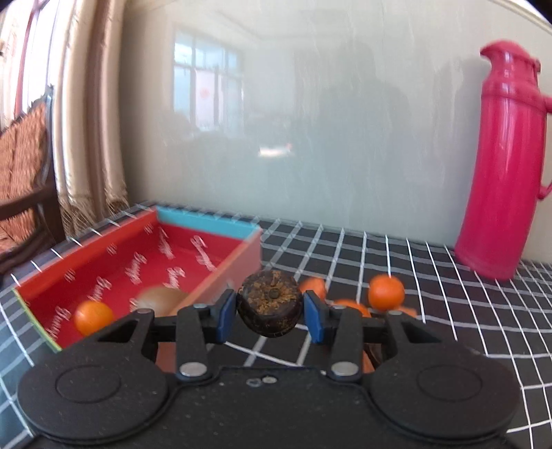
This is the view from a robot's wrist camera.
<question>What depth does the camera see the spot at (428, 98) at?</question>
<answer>33.6 centimetres.</answer>
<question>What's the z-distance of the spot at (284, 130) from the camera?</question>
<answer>45.3 centimetres.</answer>
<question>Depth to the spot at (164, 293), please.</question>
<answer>19.9 centimetres.</answer>
